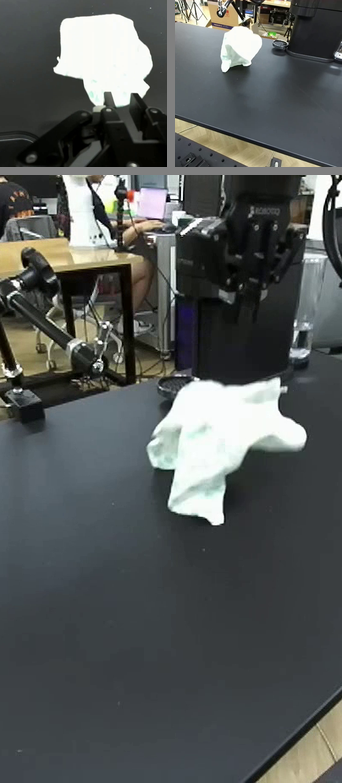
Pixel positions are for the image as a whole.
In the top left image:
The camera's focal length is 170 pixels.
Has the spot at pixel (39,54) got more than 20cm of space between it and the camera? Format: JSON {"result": true}
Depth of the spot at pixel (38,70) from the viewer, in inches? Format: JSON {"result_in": 16.0}
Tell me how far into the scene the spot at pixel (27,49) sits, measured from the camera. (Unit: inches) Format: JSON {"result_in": 15.2}
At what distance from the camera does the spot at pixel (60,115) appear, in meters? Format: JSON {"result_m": 0.460}
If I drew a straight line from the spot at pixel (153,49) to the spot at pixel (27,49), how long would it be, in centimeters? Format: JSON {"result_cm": 28.7}
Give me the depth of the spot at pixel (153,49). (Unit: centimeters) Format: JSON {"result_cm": 38.8}
